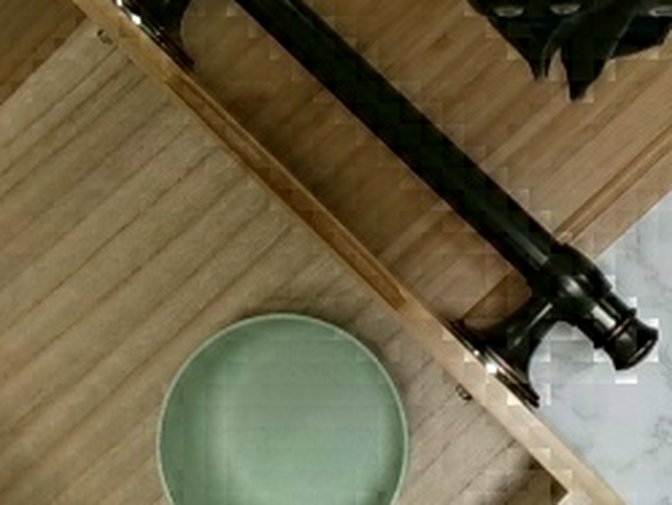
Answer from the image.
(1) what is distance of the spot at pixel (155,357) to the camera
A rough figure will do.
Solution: 0.44 m
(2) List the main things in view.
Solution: A round green dish, a wooden drawer, a dark bar handle, a marbled surface and part of a black gripper.
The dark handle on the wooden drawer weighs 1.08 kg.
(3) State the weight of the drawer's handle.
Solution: 1.08 kg
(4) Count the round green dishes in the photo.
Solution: One
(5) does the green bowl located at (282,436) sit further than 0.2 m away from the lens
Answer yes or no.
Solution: yes
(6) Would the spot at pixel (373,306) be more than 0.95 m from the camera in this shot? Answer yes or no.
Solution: no
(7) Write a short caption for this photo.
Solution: Green dish in a wooden drawer
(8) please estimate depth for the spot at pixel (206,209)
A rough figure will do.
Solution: 0.44 m
